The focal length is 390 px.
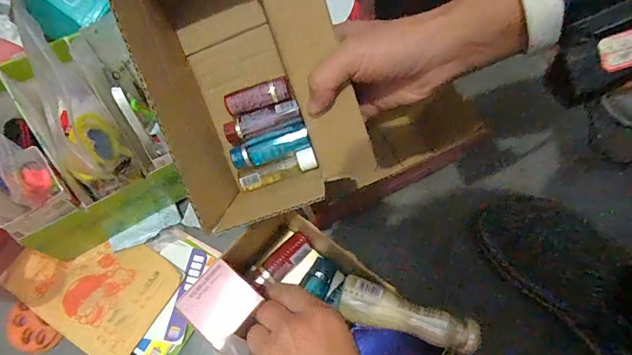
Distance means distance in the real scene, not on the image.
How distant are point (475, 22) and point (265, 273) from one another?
0.237m

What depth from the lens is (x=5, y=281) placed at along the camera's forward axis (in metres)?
0.428

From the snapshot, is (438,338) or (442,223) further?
(442,223)

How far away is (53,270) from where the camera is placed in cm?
43.7

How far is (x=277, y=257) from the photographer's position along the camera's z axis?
0.329m

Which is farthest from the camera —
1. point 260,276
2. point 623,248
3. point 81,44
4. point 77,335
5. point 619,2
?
point 623,248

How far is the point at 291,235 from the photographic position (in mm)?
335

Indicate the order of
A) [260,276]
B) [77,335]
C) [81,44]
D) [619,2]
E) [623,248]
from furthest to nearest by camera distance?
[623,248] > [77,335] > [81,44] > [260,276] > [619,2]

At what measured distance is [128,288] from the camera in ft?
1.417

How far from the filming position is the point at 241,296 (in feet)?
0.877

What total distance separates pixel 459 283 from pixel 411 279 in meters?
0.060

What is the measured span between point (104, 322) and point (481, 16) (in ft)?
1.506

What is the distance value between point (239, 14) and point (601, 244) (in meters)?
0.476

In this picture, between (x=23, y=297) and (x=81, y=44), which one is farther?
(x=23, y=297)

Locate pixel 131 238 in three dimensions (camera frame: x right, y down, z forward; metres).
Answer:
(-0.224, 0.074, 0.453)

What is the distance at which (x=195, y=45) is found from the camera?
0.357 metres

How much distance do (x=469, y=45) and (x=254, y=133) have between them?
184 mm

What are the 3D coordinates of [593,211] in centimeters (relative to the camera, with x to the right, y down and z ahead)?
(32.5, 4.2, 48.8)

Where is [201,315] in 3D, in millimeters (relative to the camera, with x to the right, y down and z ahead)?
(-79, 96, 259)

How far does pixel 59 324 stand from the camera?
0.409 meters

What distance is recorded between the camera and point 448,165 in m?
0.515

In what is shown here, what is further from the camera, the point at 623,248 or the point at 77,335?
the point at 623,248

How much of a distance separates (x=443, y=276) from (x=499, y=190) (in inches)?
5.12
